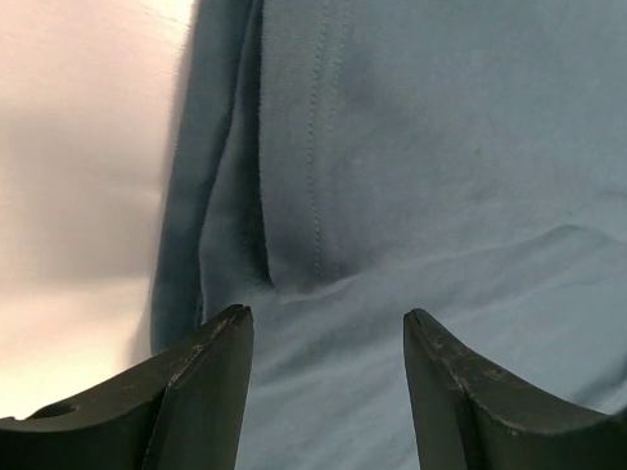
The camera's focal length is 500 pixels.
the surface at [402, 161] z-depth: 166 mm
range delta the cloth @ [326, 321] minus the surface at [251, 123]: 41 mm
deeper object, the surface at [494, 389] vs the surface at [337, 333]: The surface at [337, 333]
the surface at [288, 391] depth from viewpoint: 193 mm
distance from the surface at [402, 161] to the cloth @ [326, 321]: 64 mm
